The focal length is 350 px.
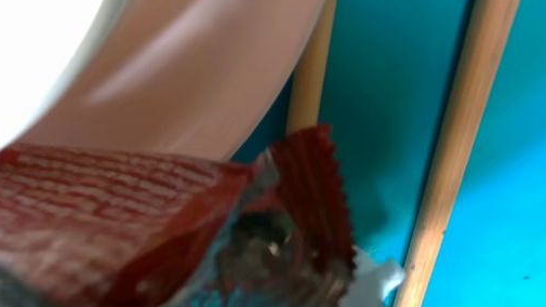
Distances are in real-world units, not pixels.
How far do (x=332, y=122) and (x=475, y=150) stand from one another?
0.037 metres

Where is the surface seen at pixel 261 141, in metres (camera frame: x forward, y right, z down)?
(0.096, -0.003, -0.003)

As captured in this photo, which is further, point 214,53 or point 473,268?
point 473,268

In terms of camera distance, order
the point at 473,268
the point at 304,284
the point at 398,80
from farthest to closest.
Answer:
the point at 473,268, the point at 398,80, the point at 304,284

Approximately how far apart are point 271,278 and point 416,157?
0.174ft

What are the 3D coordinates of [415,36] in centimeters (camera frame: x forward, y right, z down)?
(8.2, 3.2, -2.6)

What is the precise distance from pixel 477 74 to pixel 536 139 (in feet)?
0.080

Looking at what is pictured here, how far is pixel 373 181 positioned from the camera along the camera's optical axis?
9.8 centimetres

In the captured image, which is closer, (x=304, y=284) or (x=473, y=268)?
(x=304, y=284)

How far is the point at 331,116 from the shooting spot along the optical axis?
0.090 meters

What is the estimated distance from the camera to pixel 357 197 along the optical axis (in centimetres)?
10.0

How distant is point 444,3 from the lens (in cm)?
7.9

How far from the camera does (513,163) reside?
0.094m

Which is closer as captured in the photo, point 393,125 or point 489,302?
point 393,125

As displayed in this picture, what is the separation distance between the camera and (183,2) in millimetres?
80

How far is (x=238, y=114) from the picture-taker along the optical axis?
89mm

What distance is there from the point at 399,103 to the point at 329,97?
0.056 ft

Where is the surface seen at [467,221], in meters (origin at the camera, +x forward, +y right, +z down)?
(0.102, 0.054, 0.019)

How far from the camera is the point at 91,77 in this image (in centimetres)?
9.2

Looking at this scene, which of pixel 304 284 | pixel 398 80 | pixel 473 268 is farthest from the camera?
pixel 473 268

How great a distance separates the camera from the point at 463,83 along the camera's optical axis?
0.085 m

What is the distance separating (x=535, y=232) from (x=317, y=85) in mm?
75

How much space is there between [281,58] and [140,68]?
3.6 cm
